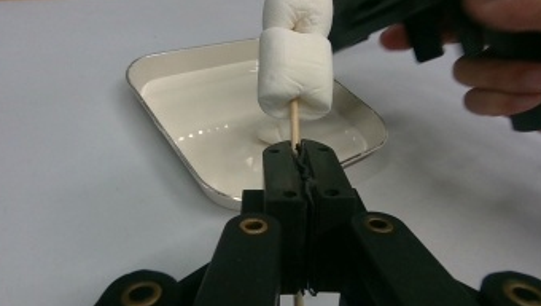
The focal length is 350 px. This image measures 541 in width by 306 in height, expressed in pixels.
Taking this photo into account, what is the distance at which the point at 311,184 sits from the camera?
3.35 inches

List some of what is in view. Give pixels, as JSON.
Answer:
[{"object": "cream tray", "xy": [164, 118]}, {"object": "thin wooden skewer", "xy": [293, 125]}]

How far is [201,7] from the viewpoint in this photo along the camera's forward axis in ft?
1.243

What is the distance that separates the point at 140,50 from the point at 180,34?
1.90 inches

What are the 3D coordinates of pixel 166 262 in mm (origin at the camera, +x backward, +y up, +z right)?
(-166, -53, -51)

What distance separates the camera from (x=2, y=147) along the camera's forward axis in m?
0.193

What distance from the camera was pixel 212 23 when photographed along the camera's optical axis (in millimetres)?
357

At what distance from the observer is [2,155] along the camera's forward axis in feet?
0.621

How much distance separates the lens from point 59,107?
22.5 centimetres

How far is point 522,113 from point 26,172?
0.285 m

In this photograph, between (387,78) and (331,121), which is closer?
(331,121)

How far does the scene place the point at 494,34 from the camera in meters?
0.189

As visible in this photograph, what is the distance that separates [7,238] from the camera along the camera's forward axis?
6.19 inches

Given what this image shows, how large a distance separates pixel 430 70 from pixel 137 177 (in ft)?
1.078

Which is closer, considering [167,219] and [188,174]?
[167,219]

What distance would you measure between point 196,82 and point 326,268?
222 mm

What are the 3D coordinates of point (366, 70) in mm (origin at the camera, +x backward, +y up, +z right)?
(-351, 82, 97)

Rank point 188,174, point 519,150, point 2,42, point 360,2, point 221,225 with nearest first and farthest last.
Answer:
point 360,2 < point 221,225 < point 188,174 < point 2,42 < point 519,150
